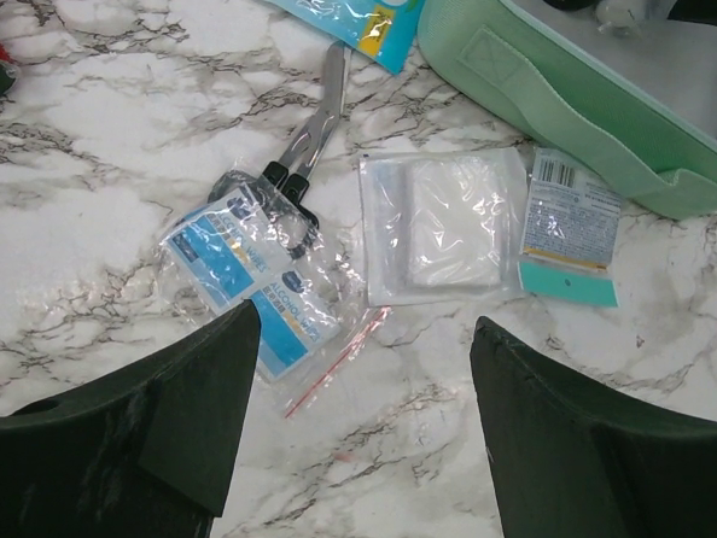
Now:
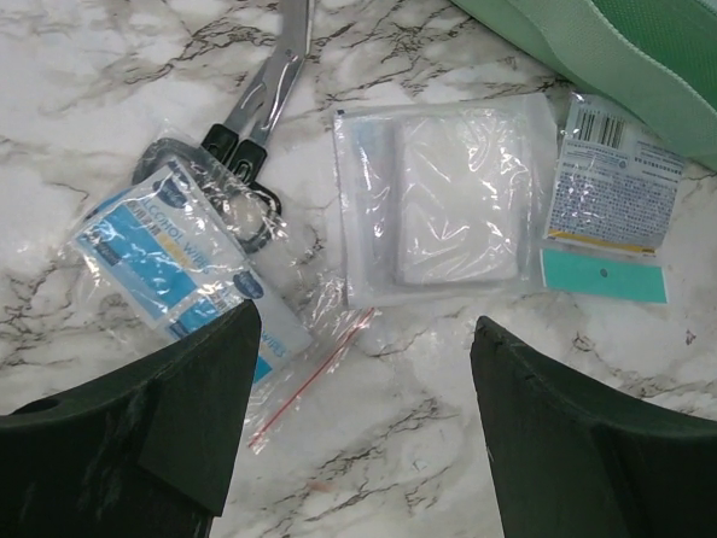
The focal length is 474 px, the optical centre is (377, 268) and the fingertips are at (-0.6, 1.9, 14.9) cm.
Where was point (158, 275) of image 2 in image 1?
[226, 271]
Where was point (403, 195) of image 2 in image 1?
[412, 217]
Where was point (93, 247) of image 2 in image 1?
[178, 247]
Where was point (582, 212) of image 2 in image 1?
[548, 234]
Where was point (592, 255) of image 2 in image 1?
[557, 268]
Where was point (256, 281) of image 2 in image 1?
[299, 279]
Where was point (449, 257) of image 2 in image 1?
[448, 264]
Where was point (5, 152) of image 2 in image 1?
[114, 176]
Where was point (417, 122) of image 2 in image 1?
[422, 163]
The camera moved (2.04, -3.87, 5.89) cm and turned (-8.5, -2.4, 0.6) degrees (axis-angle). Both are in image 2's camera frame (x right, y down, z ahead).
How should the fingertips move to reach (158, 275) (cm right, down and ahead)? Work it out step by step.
In image 1: (226, 271)
Lens distortion: small
With the camera's turn undone = (226, 271) rotated by (8.5, 2.4, -0.6) degrees = (246, 202)
Disparity in x = 246 − 158 = 88 px
Pixels from centre = 246 − 377 = -131 px
Depth = (focal length × move right − pixels from centre × move ahead) / disparity = (474 × 2.04 − (-131) × 5.89) / 88 = (966.96 − (-771.59)) / 88 = 1738.55 / 88 = 19.8 cm
Right of the camera = (x − centre x) × depth / focal length = (158 − 377) × 19.8 / 474 = -9.1 cm
Down from the camera = (y − centre y) × depth / focal length = (275 − 268) × 19.8 / 474 = 0.3 cm
Offset = (right, down, depth) − fingertips = (-9.1, 0.3, 19.8) − (-0.6, 1.9, 14.9) = (-8.5, -1.6, 4.9) cm
Between the fingers? no
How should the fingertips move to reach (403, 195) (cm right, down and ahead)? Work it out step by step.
In image 1: (412, 217)
Lens distortion: small
With the camera's turn undone = (412, 217) rotated by (8.5, 2.4, -0.6) degrees = (432, 143)
Disparity in y = 143 − 195 = -52 px
Pixels from centre = 143 − 268 = -125 px
Depth = (focal length × move down − pixels from centre × move ahead) / disparity = (474 × (-3.87) − (-125) × 5.89) / (-52) = (-1834.38 − (-736.25)) / (-52) = -1098.13 / (-52) = 21.1 cm
Right of the camera = (x − centre x) × depth / focal length = (403 − 377) × 21.1 / 474 = 1.2 cm
Down from the camera = (y − centre y) × depth / focal length = (195 − 268) × 21.1 / 474 = -3.2 cm
Offset = (right, down, depth) − fingertips = (1.2, -3.2, 21.1) − (-0.6, 1.9, 14.9) = (1.8, -5.1, 6.2) cm
Between the fingers? no
